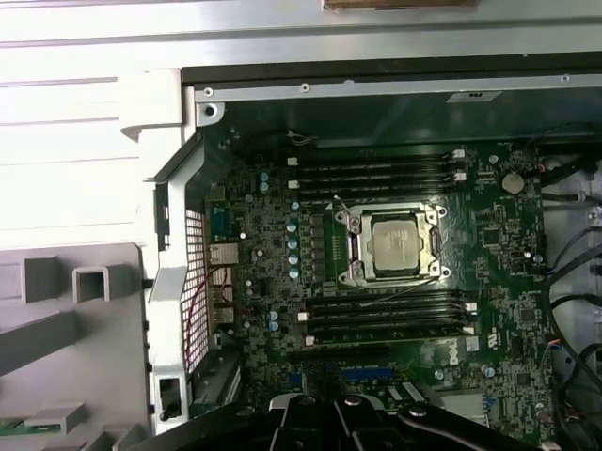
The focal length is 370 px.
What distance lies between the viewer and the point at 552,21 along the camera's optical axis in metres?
0.371

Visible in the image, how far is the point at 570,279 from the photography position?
1.158 feet

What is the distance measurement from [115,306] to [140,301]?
0.024 meters

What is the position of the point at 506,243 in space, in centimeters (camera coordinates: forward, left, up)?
(34.2, -19.1, -1.3)

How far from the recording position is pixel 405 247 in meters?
0.331

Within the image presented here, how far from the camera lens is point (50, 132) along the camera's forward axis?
35.7 cm

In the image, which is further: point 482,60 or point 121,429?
point 121,429

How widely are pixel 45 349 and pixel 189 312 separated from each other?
0.171 meters

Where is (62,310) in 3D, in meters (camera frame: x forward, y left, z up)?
(0.346, 0.222, -0.076)

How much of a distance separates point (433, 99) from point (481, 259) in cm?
18.6

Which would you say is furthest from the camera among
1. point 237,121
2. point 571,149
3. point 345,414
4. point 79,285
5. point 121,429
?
point 571,149

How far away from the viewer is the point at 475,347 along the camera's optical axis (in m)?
0.339

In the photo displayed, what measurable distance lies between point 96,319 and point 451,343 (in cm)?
33.1

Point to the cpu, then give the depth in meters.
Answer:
(393, 247), 0.331 meters

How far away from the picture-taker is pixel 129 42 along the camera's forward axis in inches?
14.19

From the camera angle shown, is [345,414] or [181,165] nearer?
[345,414]

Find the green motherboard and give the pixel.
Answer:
(489, 281)

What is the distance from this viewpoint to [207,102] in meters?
0.191

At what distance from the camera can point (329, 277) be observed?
337 mm
